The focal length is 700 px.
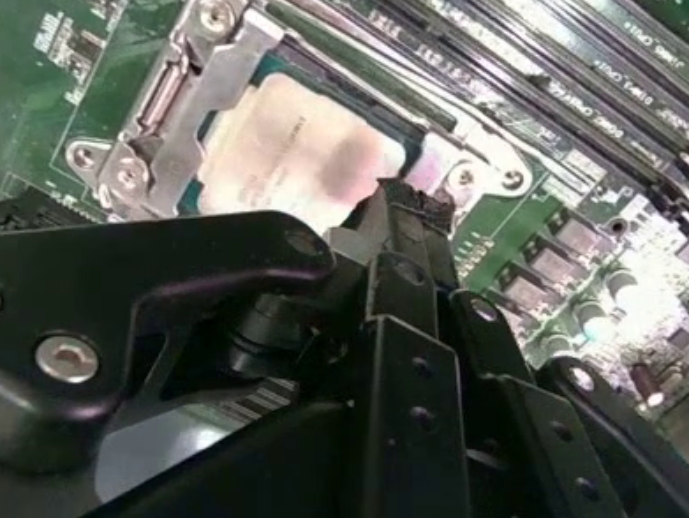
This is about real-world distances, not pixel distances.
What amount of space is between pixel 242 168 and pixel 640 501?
0.113 meters

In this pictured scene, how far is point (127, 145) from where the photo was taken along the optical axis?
0.171 meters

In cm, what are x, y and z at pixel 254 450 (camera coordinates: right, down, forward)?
(-1.0, 2.0, 7.5)

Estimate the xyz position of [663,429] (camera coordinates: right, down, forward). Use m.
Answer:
(0.098, 0.052, 0.212)

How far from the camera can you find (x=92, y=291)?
0.079 meters

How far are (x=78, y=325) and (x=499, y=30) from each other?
12.0cm

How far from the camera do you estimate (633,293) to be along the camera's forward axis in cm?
18.5

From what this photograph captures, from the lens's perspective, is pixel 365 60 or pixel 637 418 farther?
pixel 365 60

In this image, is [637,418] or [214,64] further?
[214,64]

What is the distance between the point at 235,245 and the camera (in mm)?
102

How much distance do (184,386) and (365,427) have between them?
3.4 cm

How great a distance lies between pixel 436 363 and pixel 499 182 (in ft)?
0.304

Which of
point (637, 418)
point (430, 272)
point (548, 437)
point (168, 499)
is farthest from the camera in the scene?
point (430, 272)

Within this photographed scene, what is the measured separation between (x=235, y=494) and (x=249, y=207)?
114 mm

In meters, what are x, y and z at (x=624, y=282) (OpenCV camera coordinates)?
(0.075, 0.006, 0.185)

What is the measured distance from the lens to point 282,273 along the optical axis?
0.339ft

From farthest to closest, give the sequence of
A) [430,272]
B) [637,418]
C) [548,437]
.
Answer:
[430,272] → [637,418] → [548,437]

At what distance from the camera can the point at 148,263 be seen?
8.9 centimetres

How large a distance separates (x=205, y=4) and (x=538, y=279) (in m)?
0.108

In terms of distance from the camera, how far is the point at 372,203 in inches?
6.04

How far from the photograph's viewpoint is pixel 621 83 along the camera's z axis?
0.162 metres

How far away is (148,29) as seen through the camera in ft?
0.533

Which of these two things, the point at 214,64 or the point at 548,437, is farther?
the point at 214,64
